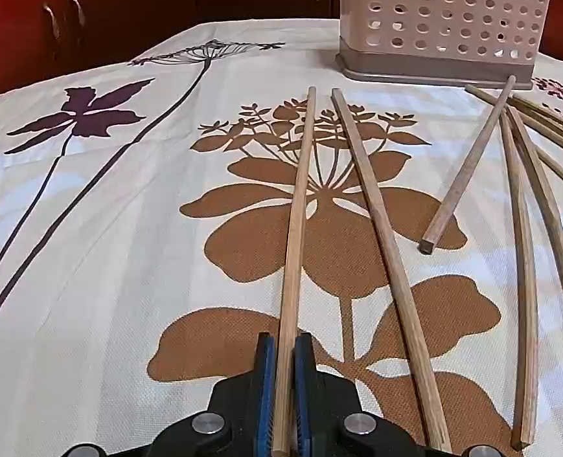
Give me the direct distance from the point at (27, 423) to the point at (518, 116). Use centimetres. 32.9 centimetres
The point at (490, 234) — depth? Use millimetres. 166 millimetres
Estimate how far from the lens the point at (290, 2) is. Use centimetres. 76.1 centimetres
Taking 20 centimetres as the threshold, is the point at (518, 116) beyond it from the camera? yes
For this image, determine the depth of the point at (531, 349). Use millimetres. 121 millimetres
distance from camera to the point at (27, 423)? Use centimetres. 10.7 centimetres
